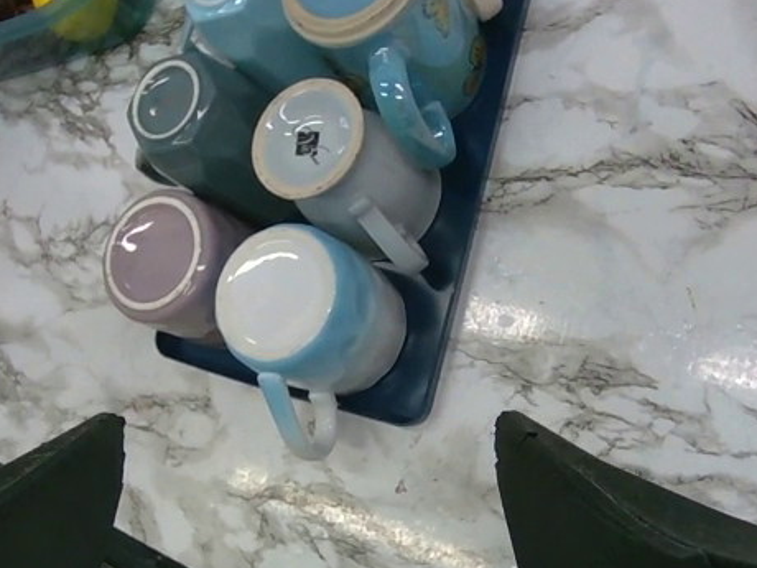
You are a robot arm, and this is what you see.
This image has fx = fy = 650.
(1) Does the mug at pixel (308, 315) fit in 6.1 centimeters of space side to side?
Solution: no
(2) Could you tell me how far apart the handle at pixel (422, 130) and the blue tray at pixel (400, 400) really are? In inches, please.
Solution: ~6.2 inches
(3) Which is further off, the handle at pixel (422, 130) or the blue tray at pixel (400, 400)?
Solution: the blue tray
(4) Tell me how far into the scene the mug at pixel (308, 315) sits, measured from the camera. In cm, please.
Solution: ~32.7 centimeters
